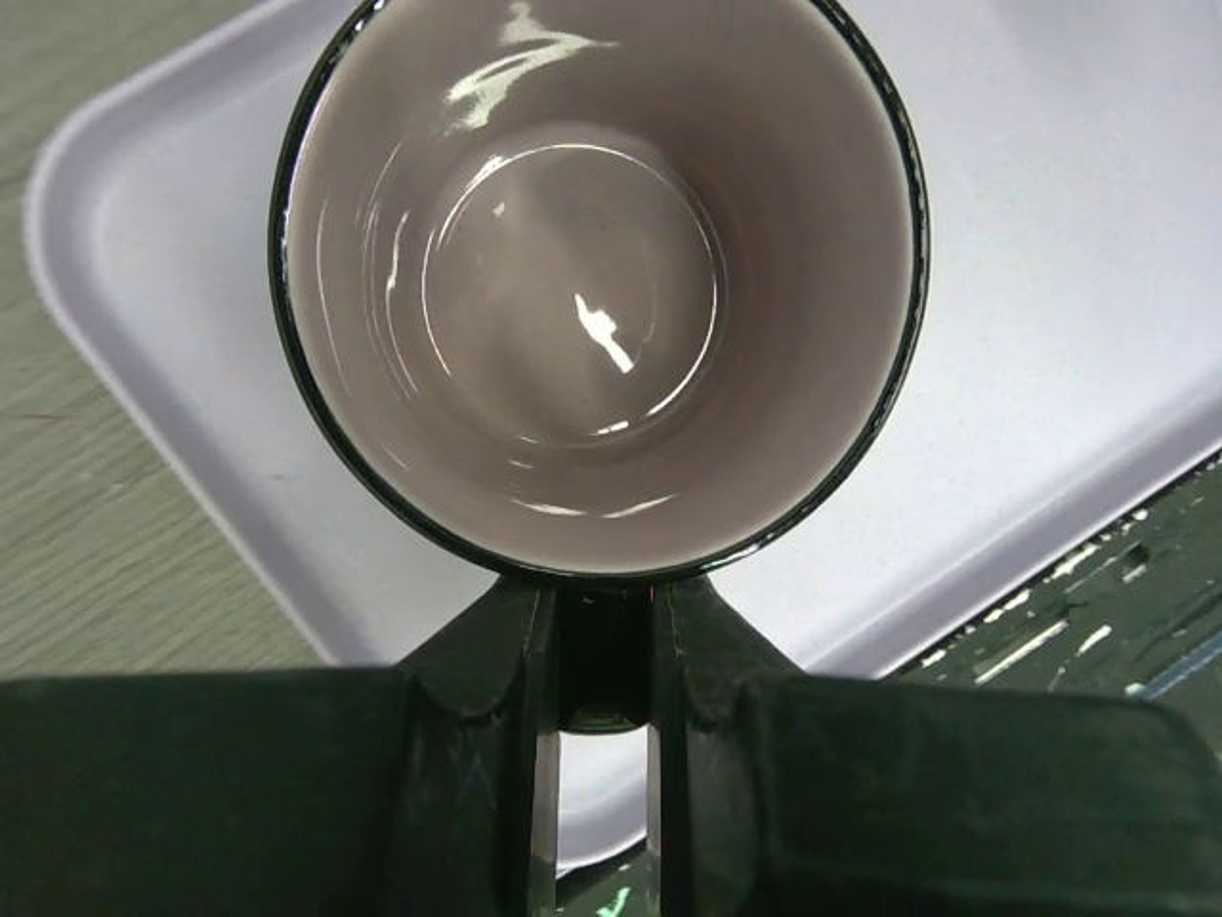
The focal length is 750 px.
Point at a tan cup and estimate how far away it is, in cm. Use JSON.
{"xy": [600, 249], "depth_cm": 13.8}
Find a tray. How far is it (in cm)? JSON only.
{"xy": [1062, 392], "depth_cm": 22.1}
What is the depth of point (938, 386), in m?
0.213
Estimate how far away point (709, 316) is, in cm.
14.3
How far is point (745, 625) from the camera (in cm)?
9.7
